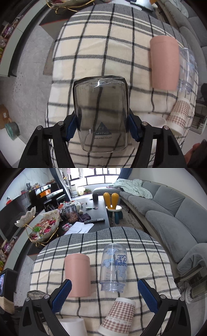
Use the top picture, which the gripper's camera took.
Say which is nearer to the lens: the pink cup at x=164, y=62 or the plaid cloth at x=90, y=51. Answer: the pink cup
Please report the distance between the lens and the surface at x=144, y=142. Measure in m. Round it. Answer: 0.05 m
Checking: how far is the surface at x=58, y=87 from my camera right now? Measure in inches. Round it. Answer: 6 in
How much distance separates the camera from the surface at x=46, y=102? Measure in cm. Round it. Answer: 64 cm
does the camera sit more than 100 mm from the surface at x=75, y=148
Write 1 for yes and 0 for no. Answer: 1
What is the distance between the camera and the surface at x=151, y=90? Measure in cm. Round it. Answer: 16 cm
